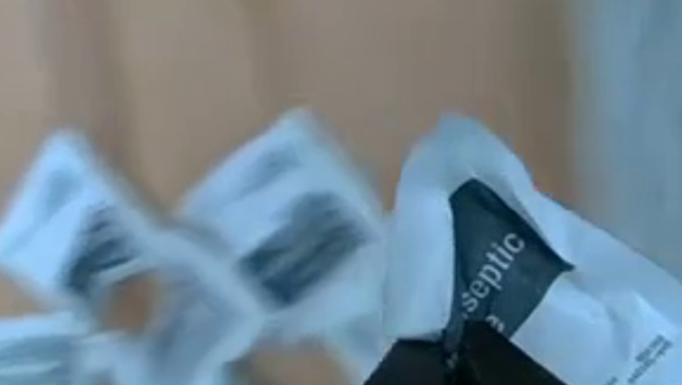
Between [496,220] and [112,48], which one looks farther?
[112,48]

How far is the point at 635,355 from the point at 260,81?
0.140 m

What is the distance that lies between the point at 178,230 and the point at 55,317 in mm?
50

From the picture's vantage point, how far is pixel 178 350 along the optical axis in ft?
0.747

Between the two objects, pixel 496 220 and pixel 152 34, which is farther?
pixel 152 34

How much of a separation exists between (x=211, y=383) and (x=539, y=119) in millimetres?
123

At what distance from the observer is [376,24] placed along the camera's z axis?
215mm

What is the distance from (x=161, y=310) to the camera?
0.231 meters

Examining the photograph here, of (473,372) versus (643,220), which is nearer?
(473,372)

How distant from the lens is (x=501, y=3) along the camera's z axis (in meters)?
0.209

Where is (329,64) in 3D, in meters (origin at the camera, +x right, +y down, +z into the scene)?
(-0.003, -0.036, 0.219)

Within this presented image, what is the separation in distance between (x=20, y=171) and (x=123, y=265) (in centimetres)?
4.4

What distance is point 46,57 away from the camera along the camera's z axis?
0.232m

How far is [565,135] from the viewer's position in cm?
21.1

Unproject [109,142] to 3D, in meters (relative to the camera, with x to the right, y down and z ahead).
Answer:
(-0.069, -0.015, 0.233)

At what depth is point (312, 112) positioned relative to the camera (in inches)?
8.73

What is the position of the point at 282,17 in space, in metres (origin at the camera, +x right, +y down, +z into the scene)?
(-0.017, -0.049, 0.219)

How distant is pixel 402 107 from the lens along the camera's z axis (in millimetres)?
218

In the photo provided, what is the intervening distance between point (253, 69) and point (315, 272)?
2.43 inches

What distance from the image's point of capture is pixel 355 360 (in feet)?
0.751

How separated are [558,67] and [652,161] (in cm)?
3.7
